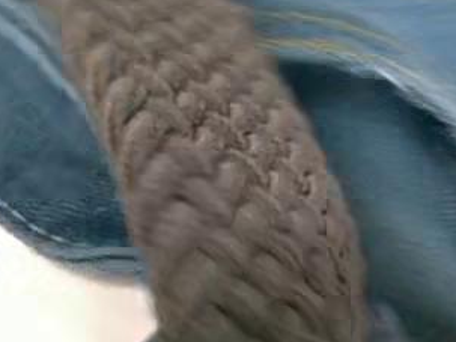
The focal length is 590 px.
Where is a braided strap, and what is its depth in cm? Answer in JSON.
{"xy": [238, 222], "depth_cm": 7.6}
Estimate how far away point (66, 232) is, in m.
0.125
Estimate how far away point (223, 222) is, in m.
0.076
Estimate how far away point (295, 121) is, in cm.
8.8
